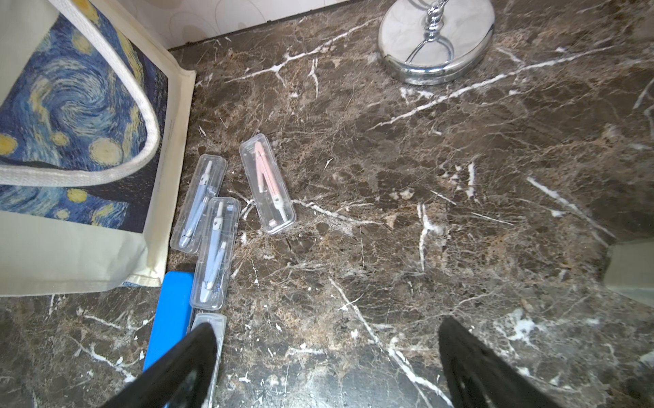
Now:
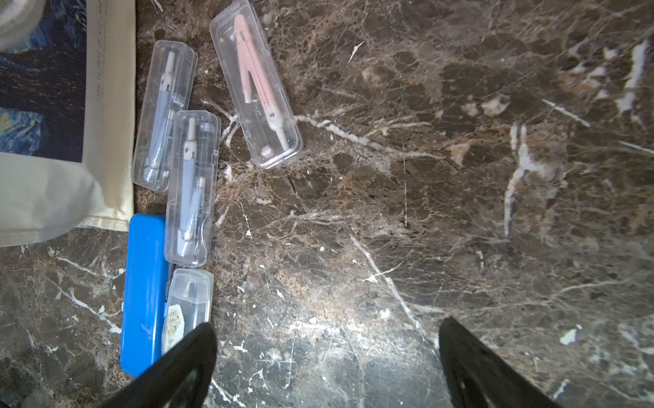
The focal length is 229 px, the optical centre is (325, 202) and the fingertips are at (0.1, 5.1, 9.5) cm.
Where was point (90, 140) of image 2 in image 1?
[149, 218]
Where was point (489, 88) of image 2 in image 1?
[402, 184]
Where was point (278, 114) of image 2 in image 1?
[281, 199]
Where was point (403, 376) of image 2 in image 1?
[370, 383]
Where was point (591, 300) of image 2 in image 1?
[476, 308]
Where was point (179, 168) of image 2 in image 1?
[208, 236]
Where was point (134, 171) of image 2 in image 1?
[172, 240]
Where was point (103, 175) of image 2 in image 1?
[151, 242]
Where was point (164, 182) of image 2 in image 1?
[194, 247]
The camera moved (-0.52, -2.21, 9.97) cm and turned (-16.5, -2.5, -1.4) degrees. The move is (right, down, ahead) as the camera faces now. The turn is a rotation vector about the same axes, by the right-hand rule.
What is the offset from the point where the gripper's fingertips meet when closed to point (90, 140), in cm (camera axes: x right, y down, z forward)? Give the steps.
Match in image 1: (149, 218)
Lens distortion: small
With the camera's turn undone = (149, 218) rotated by (16.5, 2.5, 1.4) degrees = (161, 148)
Parallax in x = 161 - 90 = 71 px
Pixels from centre = 161 - 325 = -164 px
Depth = (focal length × move right - pixels from centre × move ahead) / parallax = (229 × (-0.52) - (-164) × 9.97) / 71 = (-119.08 - (-1635.08)) / 71 = 1516 / 71 = 21.4 cm
Right of the camera ≈ -22.0 cm
Down from the camera ≈ -5.4 cm
From the fingertips = (right, down, depth) - fingertips = (-22.0, -5.4, 21.4) - (0.1, 5.1, 9.5) = (-22.1, -10.5, 11.9) cm
Between the fingers? no
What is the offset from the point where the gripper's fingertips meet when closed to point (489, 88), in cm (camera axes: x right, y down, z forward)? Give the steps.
Match in image 1: (402, 184)
Lens distortion: small
With the camera's turn undone = (402, 184) rotated by (16.5, 2.5, 1.4) degrees = (420, 115)
Parallax in x = 420 - 489 = -69 px
Pixels from centre = 420 - 325 = 95 px
Depth = (focal length × move right - pixels from centre × move ahead) / parallax = (229 × (-0.52) - 95 × 9.97) / (-69) = (-119.08 - 947.15) / (-69) = -1066.23 / (-69) = 15.5 cm
Right of the camera ≈ 11.1 cm
Down from the camera ≈ -7.2 cm
From the fingertips = (right, down, depth) - fingertips = (11.1, -7.2, 15.5) - (0.1, 5.1, 9.5) = (11.0, -12.3, 6.0) cm
Between the fingers? no
